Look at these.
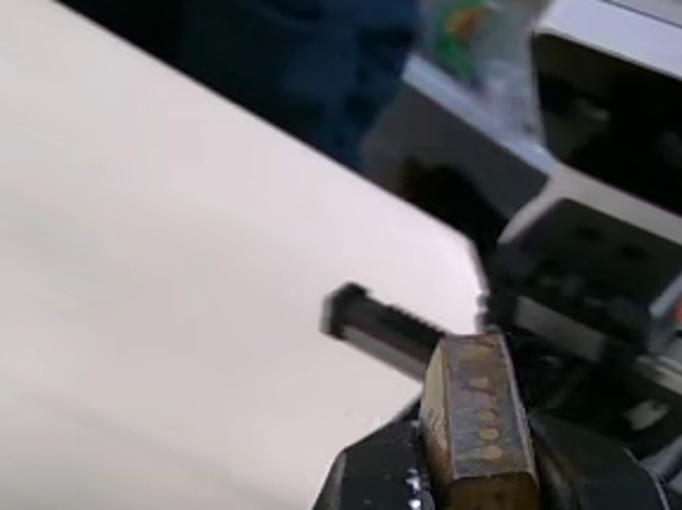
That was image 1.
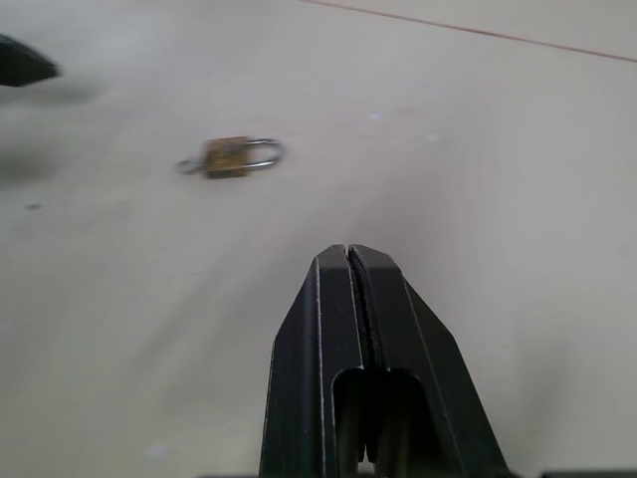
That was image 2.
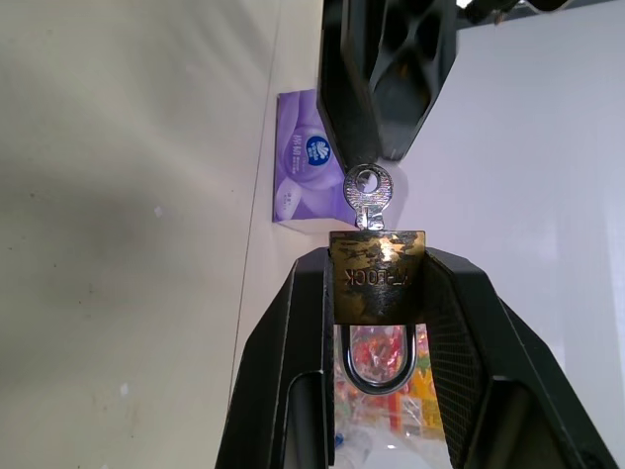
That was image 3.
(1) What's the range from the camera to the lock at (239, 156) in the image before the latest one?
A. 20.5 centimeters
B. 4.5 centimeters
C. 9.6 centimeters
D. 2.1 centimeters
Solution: A. 20.5 centimeters
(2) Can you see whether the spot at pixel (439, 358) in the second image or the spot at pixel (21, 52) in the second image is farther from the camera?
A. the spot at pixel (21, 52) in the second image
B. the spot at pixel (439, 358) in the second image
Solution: A. the spot at pixel (21, 52) in the second image
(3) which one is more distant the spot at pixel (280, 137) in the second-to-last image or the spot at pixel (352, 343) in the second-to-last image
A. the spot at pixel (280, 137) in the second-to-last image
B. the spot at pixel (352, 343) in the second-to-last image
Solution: A. the spot at pixel (280, 137) in the second-to-last image
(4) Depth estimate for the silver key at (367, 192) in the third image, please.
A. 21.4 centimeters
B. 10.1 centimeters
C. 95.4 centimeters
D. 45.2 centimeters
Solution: B. 10.1 centimeters
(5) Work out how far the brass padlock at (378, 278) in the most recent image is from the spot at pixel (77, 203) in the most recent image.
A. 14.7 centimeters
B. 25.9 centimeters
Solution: A. 14.7 centimeters
